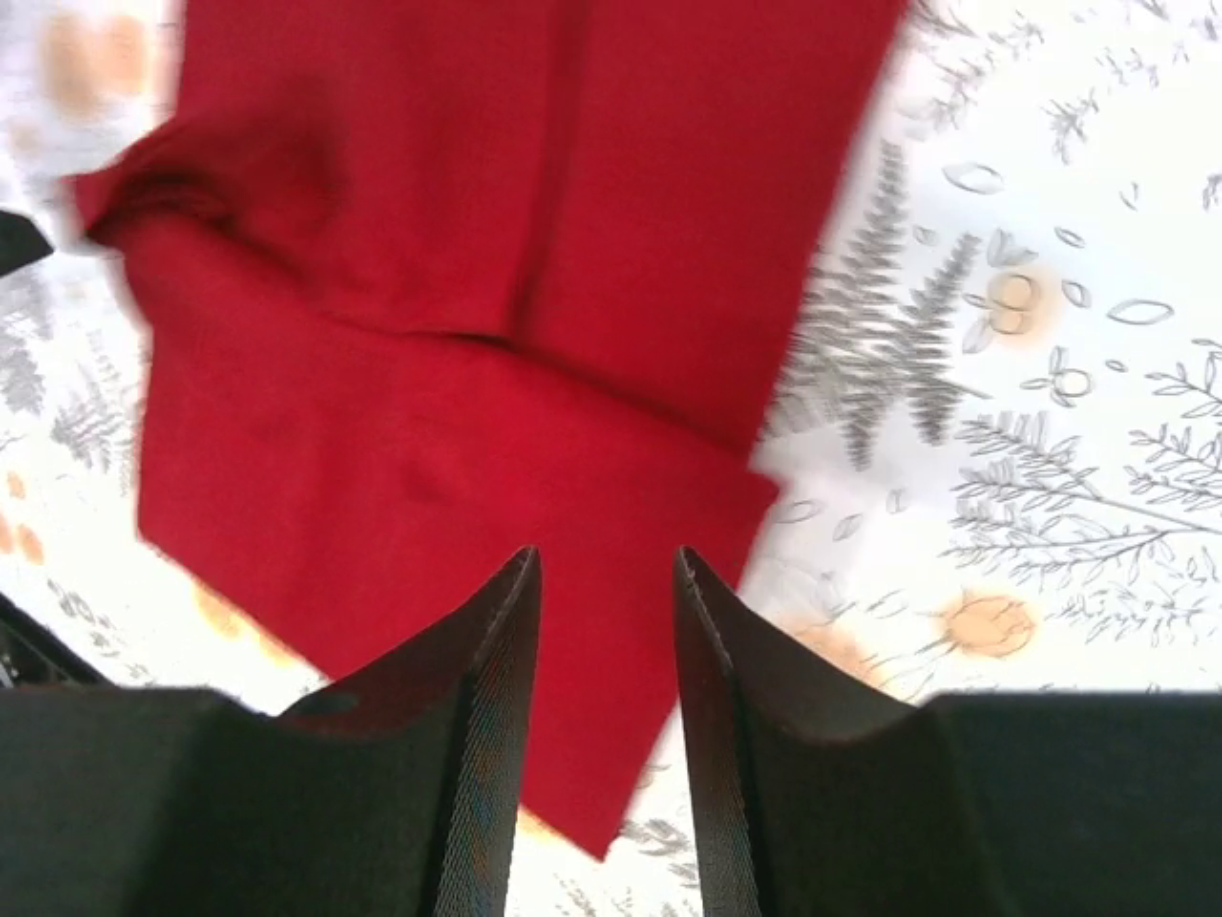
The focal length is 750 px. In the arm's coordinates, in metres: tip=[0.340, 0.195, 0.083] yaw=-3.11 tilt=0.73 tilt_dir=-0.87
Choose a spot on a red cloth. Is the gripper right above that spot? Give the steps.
Red cloth: pixel (464, 258)
Where the gripper would land: (731, 465)
Gap right in the image ≈ -0.086 m
Gap up in the image ≈ 0.054 m
Image right, in the arm's axes = (cos(yaw), sin(yaw)) = (cos(-3.11), sin(-3.11)) = (-1.000, -0.032)
Image up, in the arm's axes = (-sin(yaw), cos(yaw)) = (0.032, -1.000)
Move = gap right × image right + gap up × image up = -0.086 × (-1.000, -0.032) + 0.054 × (0.032, -1.000) = (0.088, -0.051) m
Goal = tip + move = (0.340, 0.195) + (0.088, -0.051) = (0.428, 0.144) m
Distance to move = √(0.088² + (-0.051)²) = 0.102 m
Lined up (within 0.02 m)? 0.102 ≥ 0.02, so no
